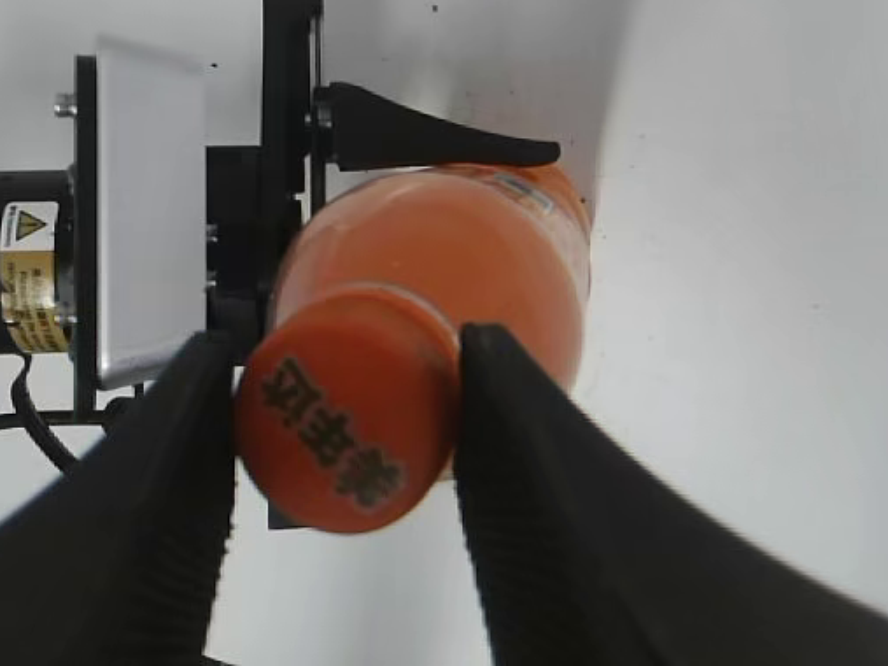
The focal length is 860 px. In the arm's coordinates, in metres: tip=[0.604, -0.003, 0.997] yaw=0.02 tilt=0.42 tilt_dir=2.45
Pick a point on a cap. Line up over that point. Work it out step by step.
Cap: pixel (345, 430)
Going straight down, the gripper lands at: (349, 395)
Gap right in the picture ≈ 0.004 m
Gap up in the picture ≈ 0.000 m
Picture right, in the arm's axes = (cos(yaw), sin(yaw)) = (cos(0.02), sin(0.02)) = (1.000, 0.020)
Picture up, in the arm's axes = (-sin(yaw), cos(yaw)) = (-0.020, 1.000)
Move = gap right × picture right + gap up × picture up = 0.004 × (1.000, 0.020) + 0.000 × (-0.020, 1.000) = (0.004, 0.000) m
New position = tip + move = (0.604, -0.003) + (0.004, 0.000) = (0.608, -0.003) m
Distance to move = √(0.004² + 0.000²) = 0.004 m
Lined up before the move (within 0.02 m)? 0.004 < 0.02, so yes
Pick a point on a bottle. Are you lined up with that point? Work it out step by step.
Bottle: pixel (494, 237)
Going straight down, the gripper lands at: (349, 395)
Gap right in the picture ≈ 0.014 m
Gap up in the picture ≈ 0.016 m
Picture right, in the arm's axes = (cos(yaw), sin(yaw)) = (cos(0.02), sin(0.02)) = (1.000, 0.020)
Picture up, in the arm's axes = (-sin(yaw), cos(yaw)) = (-0.020, 1.000)
Move = gap right × picture right + gap up × picture up = 0.014 × (1.000, 0.020) + 0.016 × (-0.020, 1.000) = (0.014, 0.016) m
New position = tip + move = (0.604, -0.003) + (0.014, 0.016) = (0.618, 0.013) m
Distance to move = √(0.014² + 0.016²) = 0.021 m
Lined up (within 0.02 m)? 0.021 ≥ 0.02, so no
